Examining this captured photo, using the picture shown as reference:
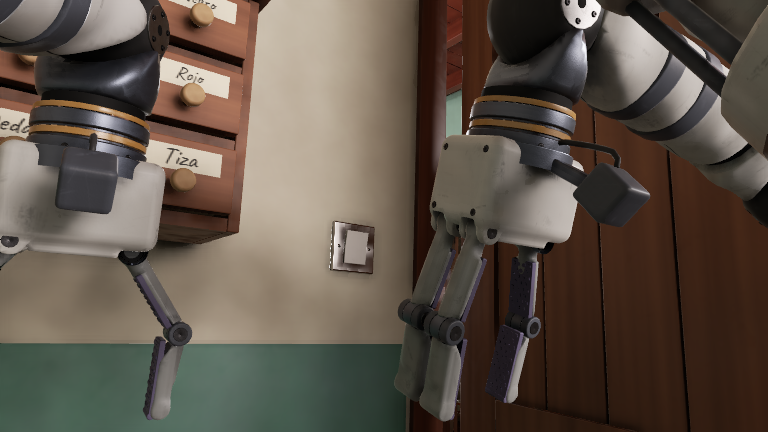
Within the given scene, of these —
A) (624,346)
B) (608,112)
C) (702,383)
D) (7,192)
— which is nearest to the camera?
(7,192)

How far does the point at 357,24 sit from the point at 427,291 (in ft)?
2.615

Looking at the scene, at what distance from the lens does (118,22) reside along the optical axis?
0.281 meters

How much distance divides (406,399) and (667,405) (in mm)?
457

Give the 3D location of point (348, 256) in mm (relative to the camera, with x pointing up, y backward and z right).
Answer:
(-69, -894, -61)

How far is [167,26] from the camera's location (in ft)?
1.096

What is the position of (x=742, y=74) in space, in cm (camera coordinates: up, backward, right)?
(4.5, -16.5, 11.3)

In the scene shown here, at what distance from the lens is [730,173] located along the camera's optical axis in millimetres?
387

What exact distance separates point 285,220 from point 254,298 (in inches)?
5.27

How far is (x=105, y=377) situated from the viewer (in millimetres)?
665

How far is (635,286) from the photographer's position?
65.8 centimetres

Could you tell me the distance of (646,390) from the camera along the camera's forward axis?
62.8cm

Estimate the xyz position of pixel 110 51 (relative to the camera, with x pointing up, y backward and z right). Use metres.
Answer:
(0.095, -0.303, -0.158)

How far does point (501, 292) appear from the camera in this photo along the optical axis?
89.0 cm

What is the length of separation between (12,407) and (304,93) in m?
0.601

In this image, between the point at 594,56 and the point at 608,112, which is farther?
the point at 608,112

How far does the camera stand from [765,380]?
51.5 cm

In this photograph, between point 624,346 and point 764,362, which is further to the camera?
point 624,346

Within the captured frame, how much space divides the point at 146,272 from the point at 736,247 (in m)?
0.570

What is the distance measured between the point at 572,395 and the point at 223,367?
49.5cm

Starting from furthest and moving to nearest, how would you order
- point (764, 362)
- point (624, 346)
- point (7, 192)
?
1. point (624, 346)
2. point (764, 362)
3. point (7, 192)

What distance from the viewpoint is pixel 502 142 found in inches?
11.31
